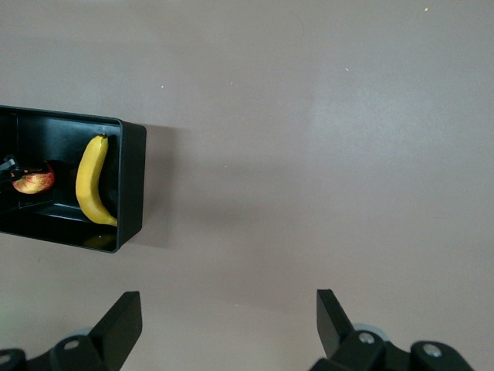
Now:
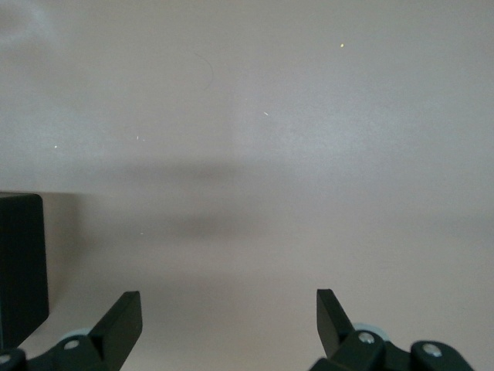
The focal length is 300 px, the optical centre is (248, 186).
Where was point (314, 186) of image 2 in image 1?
[382, 138]
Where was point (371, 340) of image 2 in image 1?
on the gripper
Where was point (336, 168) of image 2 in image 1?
[405, 123]
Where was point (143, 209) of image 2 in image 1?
[229, 146]
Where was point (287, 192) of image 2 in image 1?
[357, 141]
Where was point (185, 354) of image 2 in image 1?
[249, 274]
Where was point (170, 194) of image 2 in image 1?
[254, 134]
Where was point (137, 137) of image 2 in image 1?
[231, 83]
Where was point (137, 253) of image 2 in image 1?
[219, 184]
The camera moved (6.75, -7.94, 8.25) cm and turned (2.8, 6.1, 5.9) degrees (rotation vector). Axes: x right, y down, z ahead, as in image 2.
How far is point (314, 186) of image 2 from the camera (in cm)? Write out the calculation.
Match in image 1: (382, 138)
Lens distortion: small
Corrected for the turn = (382, 138) rotated by (-2.8, -6.1, -5.9) degrees = (340, 143)
Disparity in y = 143 - 186 = -43 px
Pixels from centre = 143 - 186 = -43 px
Depth = (focal length · move down - pixels from centre · move ahead) / disparity = (300 · (-7.94) - (-43) · 8.25) / (-43) = (-2382 - (-354.75)) / (-43) = -2027.25 / (-43) = 47.1 cm
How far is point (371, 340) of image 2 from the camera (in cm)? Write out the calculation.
Match in image 1: it moves with the camera, so can't triangulate
Depth by eye ≈ 10.1 cm
